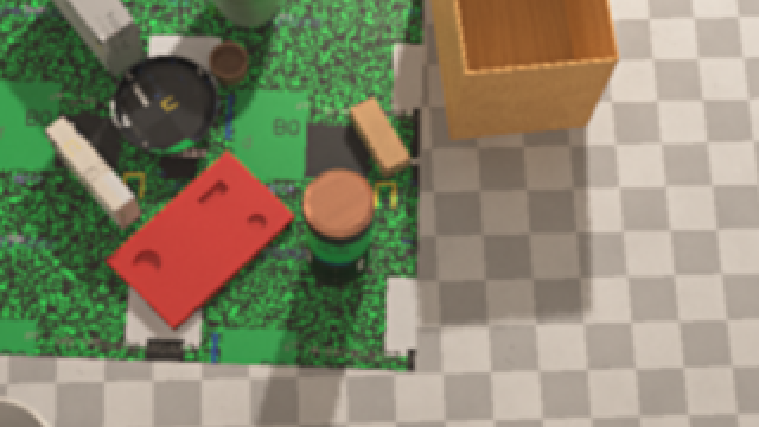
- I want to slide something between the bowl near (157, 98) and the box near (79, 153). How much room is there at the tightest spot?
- 2.9 centimeters.
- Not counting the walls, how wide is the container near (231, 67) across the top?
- 2.9 centimeters.
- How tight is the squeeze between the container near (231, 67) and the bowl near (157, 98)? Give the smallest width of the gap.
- 0.7 centimeters.
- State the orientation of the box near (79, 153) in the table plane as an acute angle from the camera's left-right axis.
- 49 deg.
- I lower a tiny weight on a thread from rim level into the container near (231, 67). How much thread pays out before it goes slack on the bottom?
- 1.4 centimeters.
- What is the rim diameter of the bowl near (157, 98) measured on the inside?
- 8.8 centimeters.
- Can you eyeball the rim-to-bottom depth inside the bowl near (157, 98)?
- 2.1 centimeters.
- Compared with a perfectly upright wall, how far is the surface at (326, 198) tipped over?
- 90 deg.
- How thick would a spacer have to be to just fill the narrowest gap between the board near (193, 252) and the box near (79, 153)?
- 1.2 centimeters.
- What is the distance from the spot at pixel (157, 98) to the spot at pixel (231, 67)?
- 7.0 centimeters.
